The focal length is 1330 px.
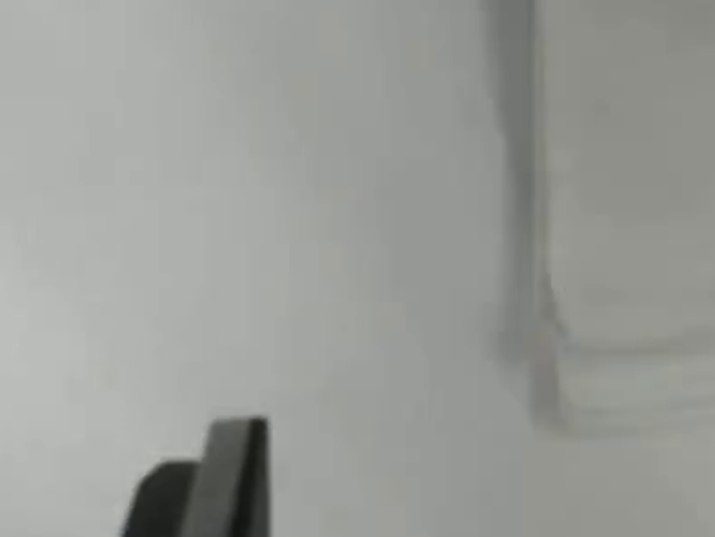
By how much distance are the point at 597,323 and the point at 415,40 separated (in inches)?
4.42

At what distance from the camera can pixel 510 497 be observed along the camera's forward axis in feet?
1.59

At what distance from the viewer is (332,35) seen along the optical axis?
0.43 m

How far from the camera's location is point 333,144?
17.35 inches

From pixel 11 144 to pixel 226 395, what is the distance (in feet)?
0.37

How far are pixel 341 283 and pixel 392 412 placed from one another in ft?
0.17

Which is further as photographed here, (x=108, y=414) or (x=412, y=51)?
(x=108, y=414)

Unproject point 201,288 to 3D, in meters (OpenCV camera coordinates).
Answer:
(-0.054, 0.007, 0.462)

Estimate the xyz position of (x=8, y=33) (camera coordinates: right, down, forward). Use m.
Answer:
(-0.112, -0.075, 0.435)

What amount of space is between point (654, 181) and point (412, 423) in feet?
0.40

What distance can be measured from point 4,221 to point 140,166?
5.2cm

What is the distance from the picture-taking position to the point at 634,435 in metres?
0.47

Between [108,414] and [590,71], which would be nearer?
[590,71]

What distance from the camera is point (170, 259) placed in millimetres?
459

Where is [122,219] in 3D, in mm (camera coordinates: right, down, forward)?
(-79, -16, 455)

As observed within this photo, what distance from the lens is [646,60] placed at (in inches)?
16.61

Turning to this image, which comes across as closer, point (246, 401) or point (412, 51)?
point (412, 51)

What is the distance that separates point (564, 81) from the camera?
0.42 metres

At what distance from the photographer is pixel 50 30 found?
0.43 metres

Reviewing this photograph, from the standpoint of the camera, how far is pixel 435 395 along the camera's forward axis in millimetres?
471

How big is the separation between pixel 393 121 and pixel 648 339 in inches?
4.47
